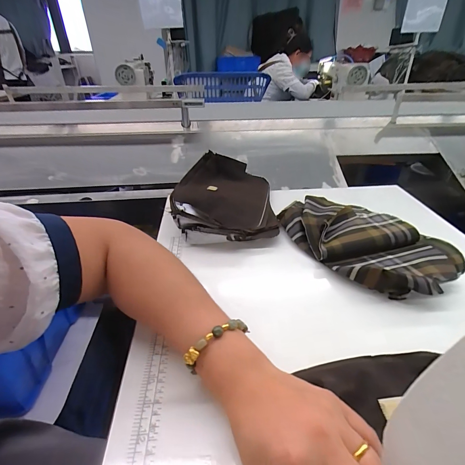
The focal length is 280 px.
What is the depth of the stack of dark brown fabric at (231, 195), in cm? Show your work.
Endpoints: (169, 197), (269, 197)
True size ≈ 20.2 cm
Apparent size = 269 − 169 = 100 px
Depth = focal length × true size ÷ apparent size = 280 × 20.2 ÷ 100 = 56.6 cm
